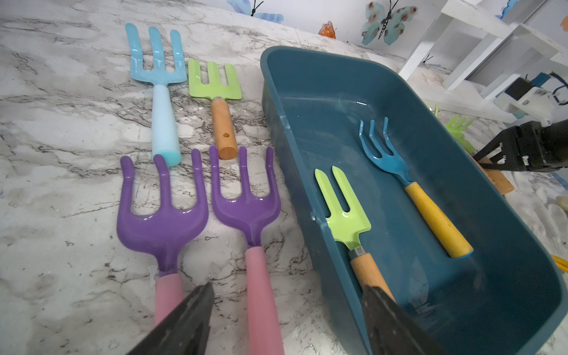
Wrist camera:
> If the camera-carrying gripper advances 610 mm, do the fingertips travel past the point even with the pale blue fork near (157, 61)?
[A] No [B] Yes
B
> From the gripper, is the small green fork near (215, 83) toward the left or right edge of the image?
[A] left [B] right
A
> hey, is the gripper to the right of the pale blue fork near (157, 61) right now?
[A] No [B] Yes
B
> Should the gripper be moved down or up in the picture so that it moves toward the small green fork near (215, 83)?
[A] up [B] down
A
